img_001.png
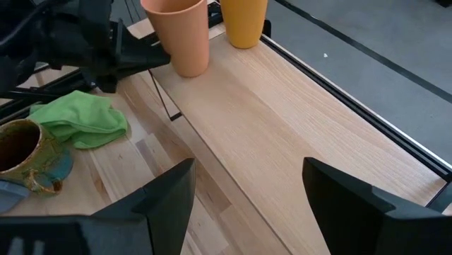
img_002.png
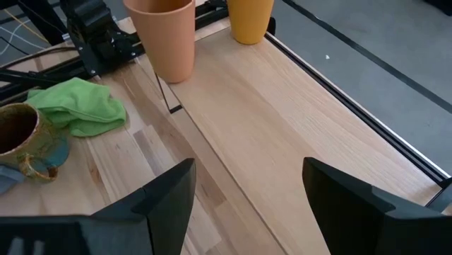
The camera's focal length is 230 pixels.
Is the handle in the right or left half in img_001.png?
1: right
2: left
2
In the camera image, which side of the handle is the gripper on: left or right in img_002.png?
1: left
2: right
2
